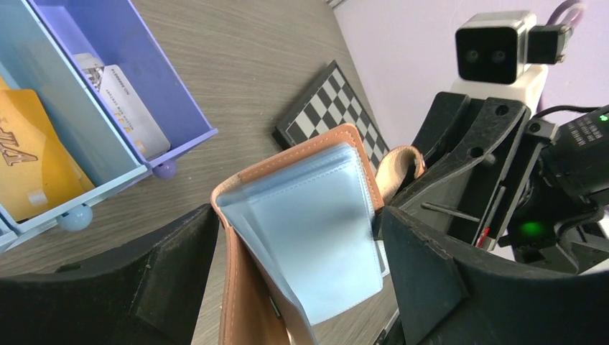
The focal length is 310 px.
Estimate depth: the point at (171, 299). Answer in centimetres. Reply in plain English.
The point at (171, 299) lies at roughly 9.7 cm from the camera.
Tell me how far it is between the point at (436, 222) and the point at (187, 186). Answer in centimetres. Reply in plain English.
As the crow flies, the point at (436, 222) to the point at (187, 186) is 23.5 cm.
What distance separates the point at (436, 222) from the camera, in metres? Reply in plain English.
Measured from the camera, the point at (436, 222) is 0.189 m away.
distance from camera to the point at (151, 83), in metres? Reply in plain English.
The depth of the point at (151, 83) is 0.270 m.
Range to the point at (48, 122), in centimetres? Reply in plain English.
Along the camera's viewing axis, the point at (48, 122) is 21.8 cm out.
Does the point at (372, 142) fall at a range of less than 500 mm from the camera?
no
